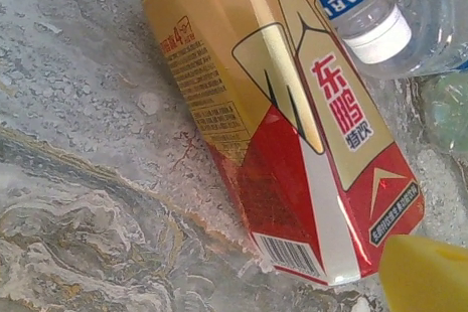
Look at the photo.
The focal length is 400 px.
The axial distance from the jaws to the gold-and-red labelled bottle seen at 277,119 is 0.06 metres.
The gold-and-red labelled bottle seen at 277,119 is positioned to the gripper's right.
